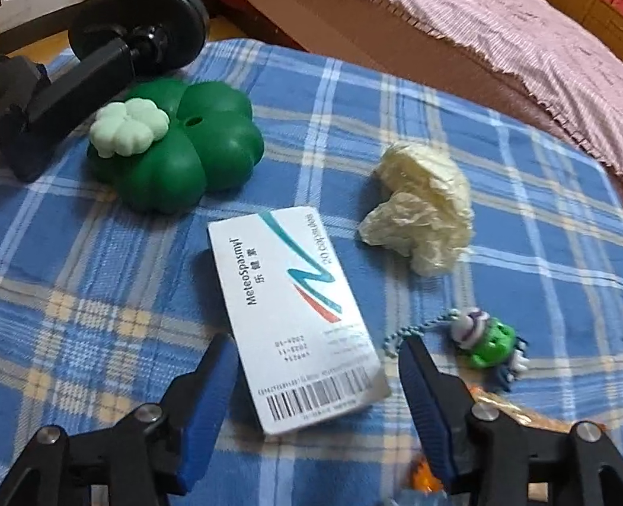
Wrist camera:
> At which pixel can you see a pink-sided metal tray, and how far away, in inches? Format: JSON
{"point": null, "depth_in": null}
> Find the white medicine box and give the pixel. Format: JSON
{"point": [294, 314]}
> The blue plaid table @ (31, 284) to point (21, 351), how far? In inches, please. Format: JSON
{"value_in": 1.3}
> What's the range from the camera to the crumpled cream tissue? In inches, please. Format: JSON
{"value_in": 6.3}
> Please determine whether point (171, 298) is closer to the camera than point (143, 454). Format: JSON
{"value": false}
